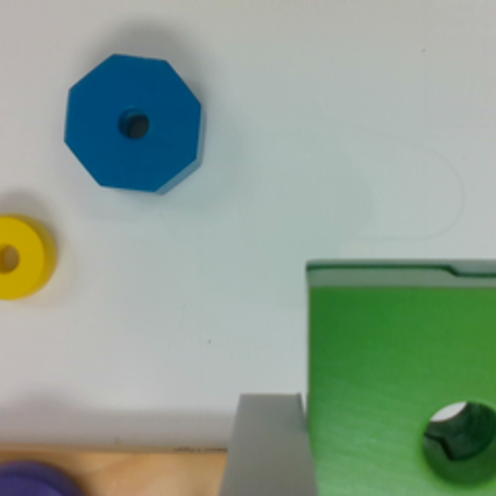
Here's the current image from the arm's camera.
the block at (135, 114) aperture needed	7.2 cm
the block at (135, 114) camera distance	34.8 cm
